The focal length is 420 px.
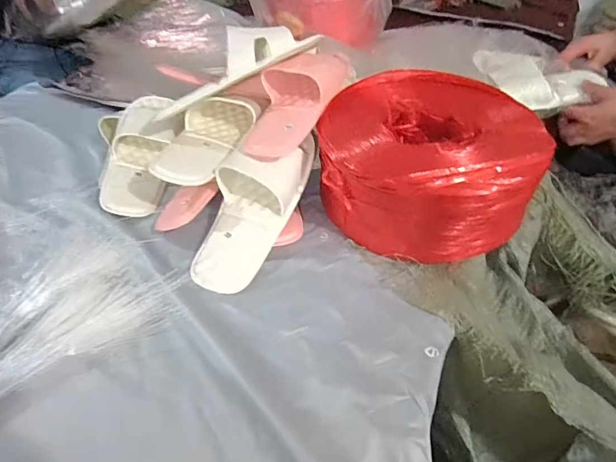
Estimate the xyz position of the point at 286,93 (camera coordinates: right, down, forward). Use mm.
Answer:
(-30, -196, 593)

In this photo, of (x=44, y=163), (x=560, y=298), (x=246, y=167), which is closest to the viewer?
(x=246, y=167)

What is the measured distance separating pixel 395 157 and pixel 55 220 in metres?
0.467

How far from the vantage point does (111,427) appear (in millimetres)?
390

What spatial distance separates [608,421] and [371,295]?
294 millimetres

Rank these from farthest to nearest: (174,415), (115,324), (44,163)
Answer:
1. (44,163)
2. (115,324)
3. (174,415)

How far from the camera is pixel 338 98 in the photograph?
562 mm

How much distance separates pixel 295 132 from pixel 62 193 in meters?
0.370

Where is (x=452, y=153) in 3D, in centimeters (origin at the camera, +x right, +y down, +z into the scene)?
(17.3, -9.3, 48.9)

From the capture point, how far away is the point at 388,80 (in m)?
0.593

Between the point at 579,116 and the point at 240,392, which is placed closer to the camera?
the point at 240,392

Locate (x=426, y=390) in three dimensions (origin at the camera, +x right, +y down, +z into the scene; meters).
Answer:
(0.118, 0.159, 0.409)

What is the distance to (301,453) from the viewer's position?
0.375 metres

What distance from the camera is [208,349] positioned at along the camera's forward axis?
44.3 centimetres

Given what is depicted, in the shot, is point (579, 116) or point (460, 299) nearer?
point (460, 299)

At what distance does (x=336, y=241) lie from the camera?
548mm

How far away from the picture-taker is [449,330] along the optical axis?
1.504ft

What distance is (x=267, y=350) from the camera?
1.466 ft

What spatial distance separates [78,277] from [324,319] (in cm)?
29.7

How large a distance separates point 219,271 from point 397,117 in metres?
0.308

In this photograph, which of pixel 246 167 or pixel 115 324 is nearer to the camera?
pixel 115 324

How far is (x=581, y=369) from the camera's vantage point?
1.669ft

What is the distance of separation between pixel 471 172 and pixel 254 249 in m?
0.273
